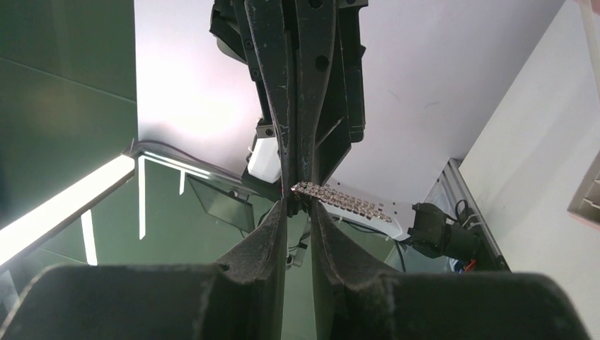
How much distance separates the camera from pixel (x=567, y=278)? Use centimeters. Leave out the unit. 38.3
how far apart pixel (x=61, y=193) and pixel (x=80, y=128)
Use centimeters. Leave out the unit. 64.5
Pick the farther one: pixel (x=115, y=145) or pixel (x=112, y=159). pixel (x=115, y=145)
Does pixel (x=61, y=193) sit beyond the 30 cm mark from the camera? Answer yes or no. yes
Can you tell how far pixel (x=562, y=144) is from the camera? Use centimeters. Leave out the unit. 46.1
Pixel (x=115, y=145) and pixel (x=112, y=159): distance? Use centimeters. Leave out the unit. 42.8
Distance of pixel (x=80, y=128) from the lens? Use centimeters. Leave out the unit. 122.6
